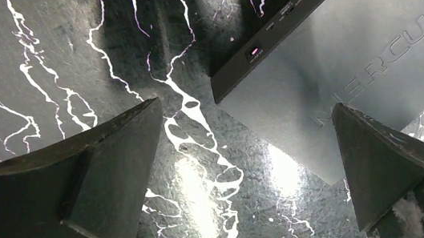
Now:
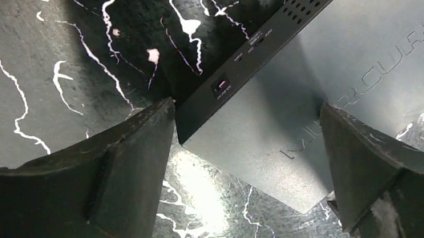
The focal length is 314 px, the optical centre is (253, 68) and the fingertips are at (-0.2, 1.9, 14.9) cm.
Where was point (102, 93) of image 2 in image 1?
[170, 18]
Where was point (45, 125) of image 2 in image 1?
[114, 41]
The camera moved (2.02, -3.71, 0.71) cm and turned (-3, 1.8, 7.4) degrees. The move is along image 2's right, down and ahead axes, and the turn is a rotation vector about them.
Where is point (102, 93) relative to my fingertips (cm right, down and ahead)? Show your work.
Match in image 1: (170, 18)
Lens distortion: small
Corrected for the turn = (170, 18) rotated by (3, -1.8, -7.4) degrees = (152, 12)
Parallax in y = 12 - 93 = -81 px
Pixels from centre = 12 - 68 = -56 px
Depth = (focal length * move down - pixels from centre * move ahead) / parallax = (314 * (-3.71) - (-56) * 0.71) / (-81) = (-1164.94 - (-39.76)) / (-81) = -1125.18 / (-81) = 13.9 cm
Right of the camera = (x - centre x) * depth / focal length = (102 - 253) * 13.9 / 314 = -6.7 cm
Down from the camera = (y - centre y) * depth / focal length = (93 - 68) * 13.9 / 314 = 1.1 cm
Offset = (right, down, depth) - fingertips = (-6.7, 1.1, 13.9) - (-0.2, 1.9, 14.9) = (-6.5, -0.8, -1.0) cm
Would the fingertips close on that exact spot? no
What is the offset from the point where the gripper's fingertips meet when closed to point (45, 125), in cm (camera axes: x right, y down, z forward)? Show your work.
Match in image 1: (114, 41)
Lens distortion: small
Corrected for the turn = (114, 41) rotated by (3, -1.8, -7.4) degrees = (98, 43)
Parallax in y = 43 - 125 = -82 px
Pixels from centre = 43 - 68 = -25 px
Depth = (focal length * move down - pixels from centre * move ahead) / parallax = (314 * (-3.71) - (-25) * 0.71) / (-82) = (-1164.94 - (-17.75)) / (-82) = -1147.19 / (-82) = 14.0 cm
Right of the camera ≈ -9.5 cm
Down from the camera ≈ 2.6 cm
Offset = (right, down, depth) - fingertips = (-9.5, 2.6, 14.0) - (-0.2, 1.9, 14.9) = (-9.3, 0.7, -0.9) cm
Would the fingertips close on that exact spot? no
